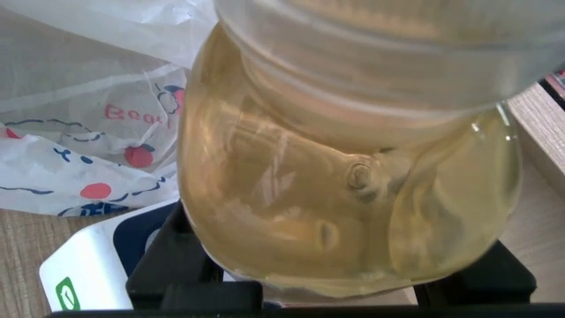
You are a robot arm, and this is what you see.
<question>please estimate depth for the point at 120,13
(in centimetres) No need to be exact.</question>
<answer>About 27 cm</answer>
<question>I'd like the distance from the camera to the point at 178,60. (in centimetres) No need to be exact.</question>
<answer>About 31 cm</answer>
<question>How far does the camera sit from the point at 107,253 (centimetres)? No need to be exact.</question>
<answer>About 14 cm</answer>
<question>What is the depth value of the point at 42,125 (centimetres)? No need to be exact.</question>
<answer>About 20 cm</answer>
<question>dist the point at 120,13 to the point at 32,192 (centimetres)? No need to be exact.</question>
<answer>About 19 cm</answer>
